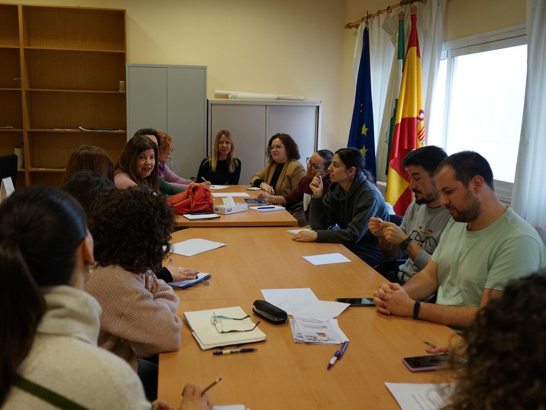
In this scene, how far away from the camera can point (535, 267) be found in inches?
75.1

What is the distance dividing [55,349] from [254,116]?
18.5 ft

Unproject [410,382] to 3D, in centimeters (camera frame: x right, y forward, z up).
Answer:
(40, 147, -52)

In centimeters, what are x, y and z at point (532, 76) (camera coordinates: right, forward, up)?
(171, 331, 85)

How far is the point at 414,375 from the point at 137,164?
9.45 ft

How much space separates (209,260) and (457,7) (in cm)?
328

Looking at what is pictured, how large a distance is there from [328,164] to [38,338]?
3767 millimetres

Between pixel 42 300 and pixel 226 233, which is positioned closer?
pixel 42 300

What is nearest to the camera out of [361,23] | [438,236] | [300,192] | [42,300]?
[42,300]

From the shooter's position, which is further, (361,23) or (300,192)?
(361,23)

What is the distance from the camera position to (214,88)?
653 cm

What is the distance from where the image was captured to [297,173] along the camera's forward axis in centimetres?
513

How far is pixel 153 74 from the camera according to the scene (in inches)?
235

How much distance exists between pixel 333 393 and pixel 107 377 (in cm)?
73

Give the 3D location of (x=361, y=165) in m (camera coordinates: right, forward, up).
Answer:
(0.61, 3.43, 0.27)

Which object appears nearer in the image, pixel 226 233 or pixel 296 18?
pixel 226 233

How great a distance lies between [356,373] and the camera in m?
1.50

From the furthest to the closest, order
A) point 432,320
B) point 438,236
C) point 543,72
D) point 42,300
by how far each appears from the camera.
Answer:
point 543,72 → point 438,236 → point 432,320 → point 42,300

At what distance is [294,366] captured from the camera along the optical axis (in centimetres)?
154

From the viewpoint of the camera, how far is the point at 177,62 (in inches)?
251

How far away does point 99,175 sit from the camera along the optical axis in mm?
2158

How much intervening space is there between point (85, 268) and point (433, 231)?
2.09 metres

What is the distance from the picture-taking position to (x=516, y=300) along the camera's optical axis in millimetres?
745
